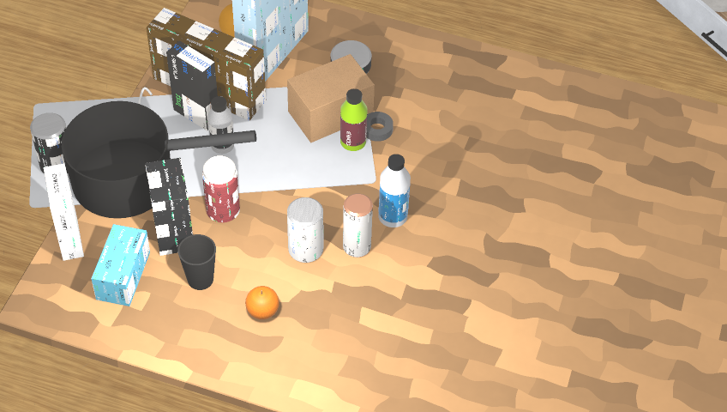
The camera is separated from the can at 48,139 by two hundred sixty-nine centimetres.
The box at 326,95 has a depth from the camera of two hundred eighty centimetres.
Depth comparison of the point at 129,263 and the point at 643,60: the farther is the point at 643,60.
